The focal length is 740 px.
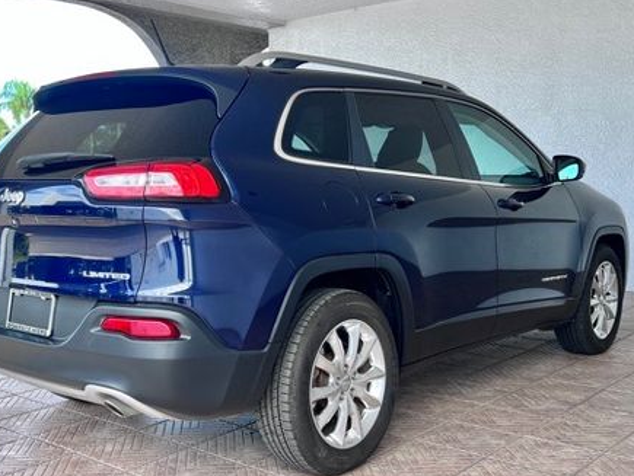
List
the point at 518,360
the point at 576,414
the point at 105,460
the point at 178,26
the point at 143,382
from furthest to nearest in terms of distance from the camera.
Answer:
the point at 178,26 → the point at 518,360 → the point at 576,414 → the point at 105,460 → the point at 143,382

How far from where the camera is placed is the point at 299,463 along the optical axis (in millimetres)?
3016

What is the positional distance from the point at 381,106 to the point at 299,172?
823 mm

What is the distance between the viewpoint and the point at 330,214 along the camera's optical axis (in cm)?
305

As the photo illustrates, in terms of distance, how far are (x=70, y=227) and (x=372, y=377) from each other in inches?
56.2

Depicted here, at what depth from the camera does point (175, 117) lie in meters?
2.84

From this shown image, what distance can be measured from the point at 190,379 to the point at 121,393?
0.84 ft

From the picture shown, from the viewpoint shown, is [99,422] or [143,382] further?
[99,422]

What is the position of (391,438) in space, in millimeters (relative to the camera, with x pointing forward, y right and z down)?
(3576, 357, 969)

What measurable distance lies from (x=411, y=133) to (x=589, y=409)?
178 cm

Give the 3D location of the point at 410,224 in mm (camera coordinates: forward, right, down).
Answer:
(3432, 427, -60)

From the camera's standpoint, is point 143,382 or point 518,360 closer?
point 143,382

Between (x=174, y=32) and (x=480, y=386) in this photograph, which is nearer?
(x=480, y=386)

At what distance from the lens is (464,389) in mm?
4405

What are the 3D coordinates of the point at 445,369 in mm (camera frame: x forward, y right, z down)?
(4862, 834, 855)

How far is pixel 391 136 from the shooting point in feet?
11.8

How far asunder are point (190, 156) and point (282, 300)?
0.64 meters

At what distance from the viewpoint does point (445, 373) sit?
15.6 ft

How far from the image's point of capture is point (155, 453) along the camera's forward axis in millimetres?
3385

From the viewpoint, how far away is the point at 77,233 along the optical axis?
2.73 metres

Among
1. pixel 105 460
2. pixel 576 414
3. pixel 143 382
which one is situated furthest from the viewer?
pixel 576 414

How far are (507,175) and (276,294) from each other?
6.91ft

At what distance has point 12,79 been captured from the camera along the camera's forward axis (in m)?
39.4
